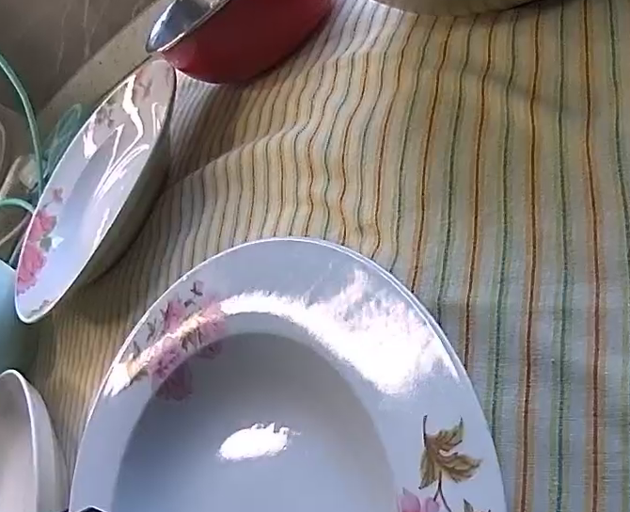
more distant of the surface at x=373, y=166 / the surface at x=30, y=122: surface at x=30, y=122
estimated 3D distance, the surface at x=373, y=166 to the surface at x=81, y=220 (cm): 26.2
the surface at x=280, y=184 camera range (cm): 24.9
depth at the surface at x=81, y=220 (cm): 39.3
range to the surface at x=86, y=467 (cm): 22.6
nearer the camera, the surface at x=574, y=423 or the surface at x=249, y=127: surface at x=574, y=423
